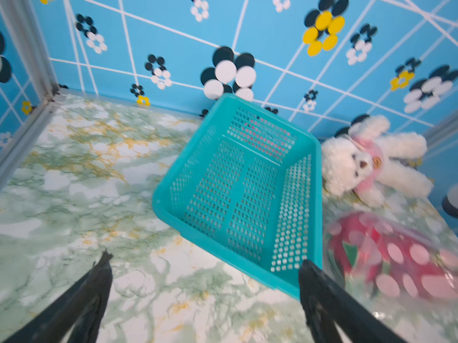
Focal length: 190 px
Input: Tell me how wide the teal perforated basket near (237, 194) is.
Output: 27.0 cm.
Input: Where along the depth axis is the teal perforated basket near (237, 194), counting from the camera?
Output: 44.6 cm.
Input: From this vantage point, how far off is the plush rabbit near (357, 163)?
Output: 47.8 cm.
